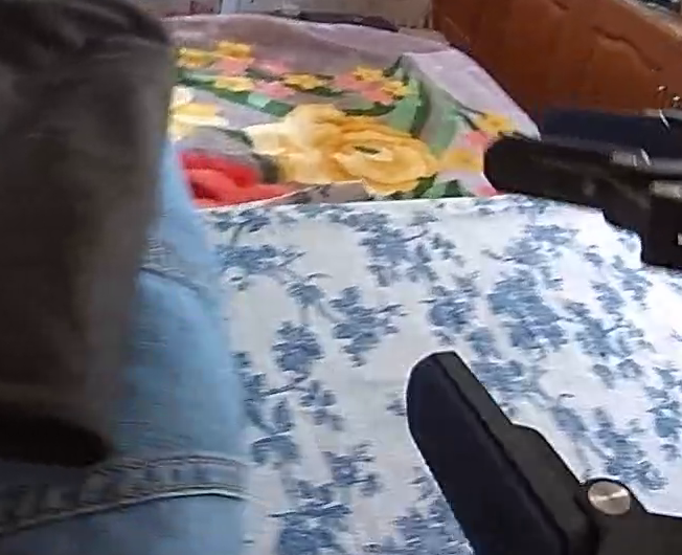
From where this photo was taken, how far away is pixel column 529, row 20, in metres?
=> 1.856 m
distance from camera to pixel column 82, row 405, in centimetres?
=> 13.8 cm
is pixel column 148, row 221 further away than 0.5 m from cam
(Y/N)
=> N
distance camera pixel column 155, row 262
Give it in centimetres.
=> 20.4 cm
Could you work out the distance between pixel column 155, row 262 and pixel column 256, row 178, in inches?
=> 27.5 in
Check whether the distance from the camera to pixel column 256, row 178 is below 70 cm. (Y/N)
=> N
